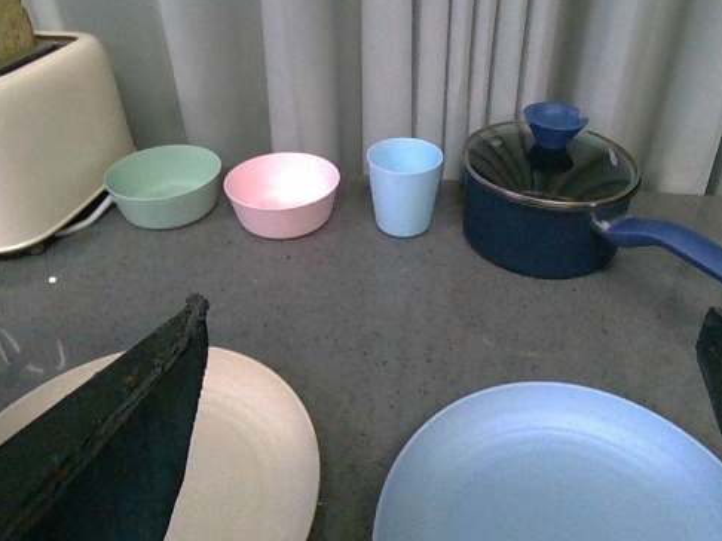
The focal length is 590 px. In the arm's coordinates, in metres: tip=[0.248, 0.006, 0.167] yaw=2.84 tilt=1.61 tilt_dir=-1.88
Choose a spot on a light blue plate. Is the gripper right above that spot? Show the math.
Light blue plate: at (523, 459)
Spot straight below the gripper: below the picture
Gap right in the picture ≈ 0.067 m
Gap up in the picture ≈ 0.176 m
Picture right, in the arm's axes = (cos(yaw), sin(yaw)) = (cos(2.84), sin(2.84)) = (-0.955, 0.297)
Picture up, in the arm's axes = (-sin(yaw), cos(yaw)) = (-0.297, -0.955)
Move = gap right × picture right + gap up × picture up = 0.067 × (-0.955, 0.297) + 0.176 × (-0.297, -0.955) = (-0.116, -0.148) m
Target = tip + move = (0.248, 0.006) + (-0.116, -0.148) = (0.132, -0.142) m
Length of the move = √((-0.116)² + (-0.148)²) = 0.188 m
Lined up (within 0.02 m)? 0.188 ≥ 0.02, so no
